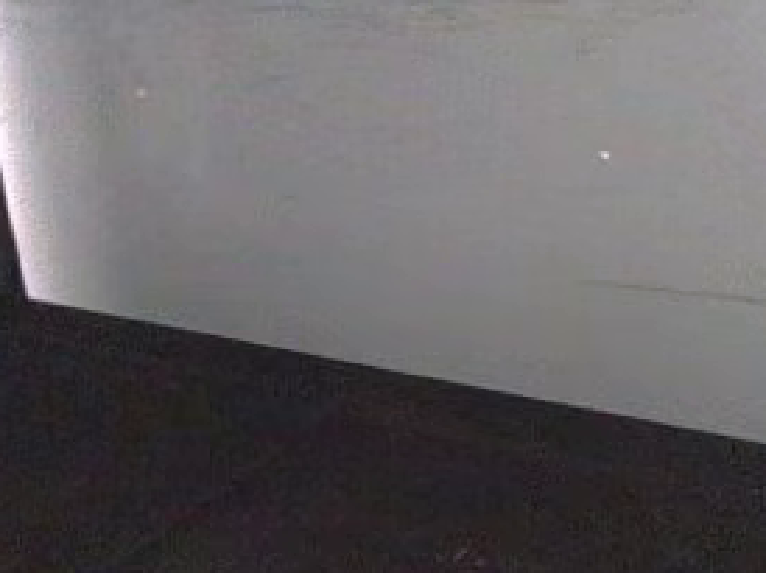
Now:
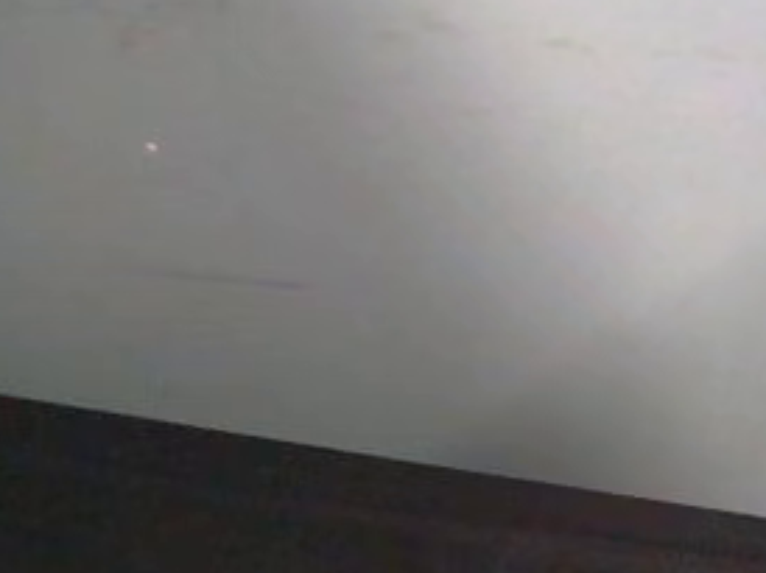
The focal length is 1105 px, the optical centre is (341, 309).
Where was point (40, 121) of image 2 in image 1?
[491, 132]
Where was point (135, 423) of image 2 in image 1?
[643, 424]
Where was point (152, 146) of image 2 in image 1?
[606, 155]
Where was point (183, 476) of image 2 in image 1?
[707, 480]
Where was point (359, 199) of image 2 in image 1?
out of view
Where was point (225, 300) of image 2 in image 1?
[676, 315]
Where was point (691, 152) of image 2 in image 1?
out of view
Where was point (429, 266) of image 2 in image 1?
out of view
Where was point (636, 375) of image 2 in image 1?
out of view
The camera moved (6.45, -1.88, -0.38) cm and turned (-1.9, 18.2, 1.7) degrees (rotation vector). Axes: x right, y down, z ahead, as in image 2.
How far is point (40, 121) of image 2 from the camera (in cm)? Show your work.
Same point in image 1: (491, 132)
Lens distortion: small
Without the rotation = (491, 132) rotated by (1.9, -18.2, -1.7) degrees = (131, 93)
Shift in x = 131 - 40 = 91 px
Pixels from centre = 131 - 341 = -210 px
Depth = (focal length * move right - pixels from centre * move ahead) / shift = (1105 * 6.45 - (-210) * (-0.38)) / 91 = (7127.25 - 79.8) / 91 = 7047.45 / 91 = 77.4 cm
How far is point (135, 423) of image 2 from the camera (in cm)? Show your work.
Same point in image 1: (643, 424)
Lens distortion: small
Without the rotation = (643, 424) rotated by (1.9, -18.2, -1.7) degrees = (287, 380)
Shift in x = 287 - 135 = 152 px
Pixels from centre = 287 - 341 = -54 px
Depth = (focal length * move right - pixels from centre * move ahead) / shift = (1105 * 6.45 - (-54) * (-0.38)) / 152 = (7127.25 - 20.52) / 152 = 7106.73 / 152 = 46.8 cm
